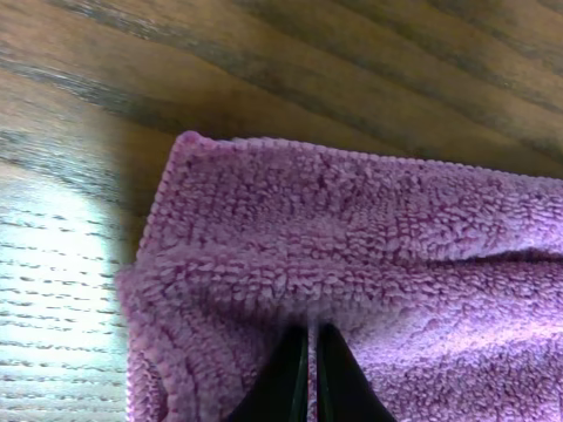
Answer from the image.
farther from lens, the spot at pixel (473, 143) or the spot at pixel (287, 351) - The spot at pixel (473, 143)
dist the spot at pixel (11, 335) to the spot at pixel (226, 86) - 8 cm
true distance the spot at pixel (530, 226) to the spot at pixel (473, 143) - 3 cm
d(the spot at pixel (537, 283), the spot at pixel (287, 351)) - 7 cm
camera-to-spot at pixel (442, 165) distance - 10 cm
